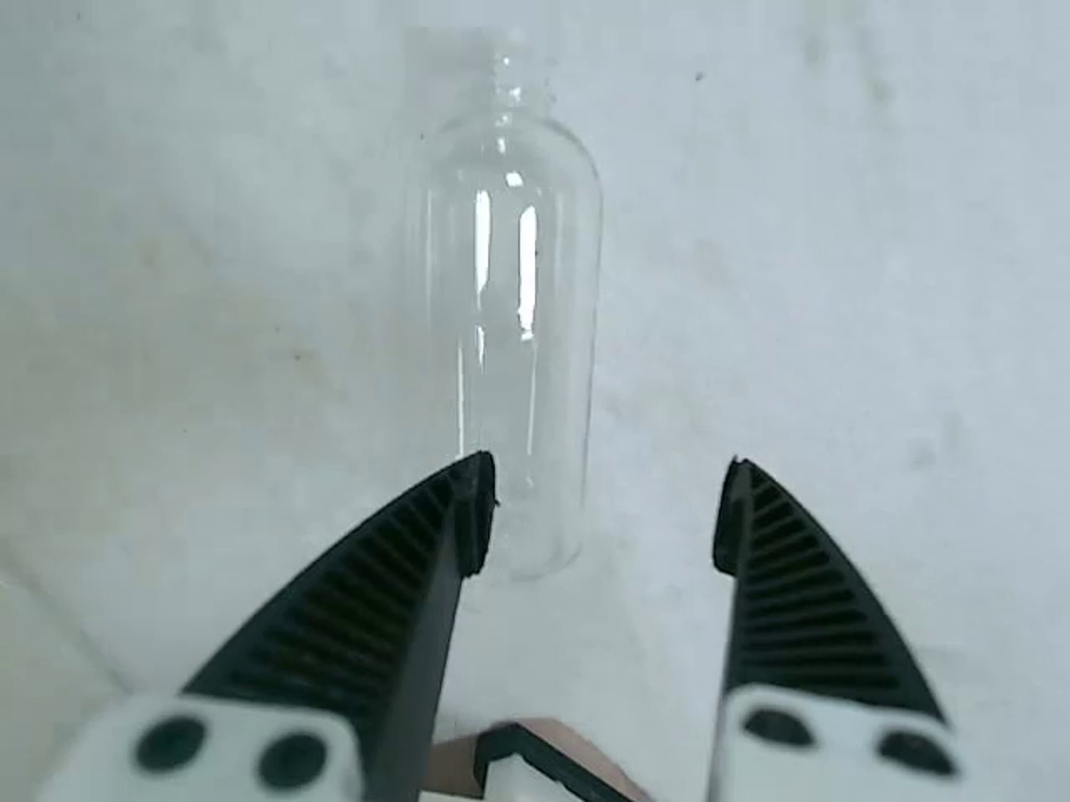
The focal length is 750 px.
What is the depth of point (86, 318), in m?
0.194
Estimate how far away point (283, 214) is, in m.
0.187
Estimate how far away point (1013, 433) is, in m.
0.200
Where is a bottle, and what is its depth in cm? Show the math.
Position in the image: (504, 216)
Edges: (504, 35), (504, 570)
Span in the image = 570 − 35 = 535 px
Actual span ≈ 13.8 cm
Distance from the camera = focal length × actual span ÷ span in the image = 750 × 13.8 ÷ 535 = 19.3 cm
